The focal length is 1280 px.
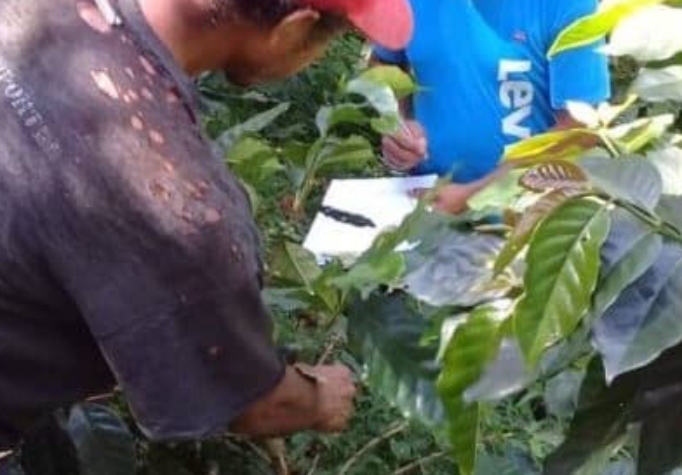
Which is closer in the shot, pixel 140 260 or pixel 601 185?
pixel 601 185

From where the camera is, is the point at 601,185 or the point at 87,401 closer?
the point at 601,185

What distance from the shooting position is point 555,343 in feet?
3.55

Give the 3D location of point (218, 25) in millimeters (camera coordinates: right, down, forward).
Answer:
(-140, -242, 1461)

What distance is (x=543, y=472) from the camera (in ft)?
3.63

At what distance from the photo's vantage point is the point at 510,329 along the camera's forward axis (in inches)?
39.2

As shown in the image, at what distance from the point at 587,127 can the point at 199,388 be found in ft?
1.78

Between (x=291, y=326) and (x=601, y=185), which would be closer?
(x=601, y=185)

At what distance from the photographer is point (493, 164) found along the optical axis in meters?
2.65

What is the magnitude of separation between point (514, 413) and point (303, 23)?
6.07ft

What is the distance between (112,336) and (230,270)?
0.14m

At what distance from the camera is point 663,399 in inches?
40.5

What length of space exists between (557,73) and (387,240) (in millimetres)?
1110

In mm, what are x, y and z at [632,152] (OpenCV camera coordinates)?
(246, -72, 1081)

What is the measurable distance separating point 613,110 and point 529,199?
0.16 m

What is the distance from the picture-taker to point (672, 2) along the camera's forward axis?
3.89ft

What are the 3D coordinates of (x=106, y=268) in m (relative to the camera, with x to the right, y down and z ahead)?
(-0.25, 0.03, 1.35)

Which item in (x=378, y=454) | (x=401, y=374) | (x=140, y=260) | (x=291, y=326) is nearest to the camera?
(x=140, y=260)

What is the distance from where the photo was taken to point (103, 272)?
1.35m

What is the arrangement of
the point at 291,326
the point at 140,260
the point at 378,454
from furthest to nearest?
1. the point at 378,454
2. the point at 291,326
3. the point at 140,260

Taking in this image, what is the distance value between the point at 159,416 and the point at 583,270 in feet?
2.13

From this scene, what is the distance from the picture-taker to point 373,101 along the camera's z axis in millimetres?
1674

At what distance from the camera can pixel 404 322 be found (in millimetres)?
1670
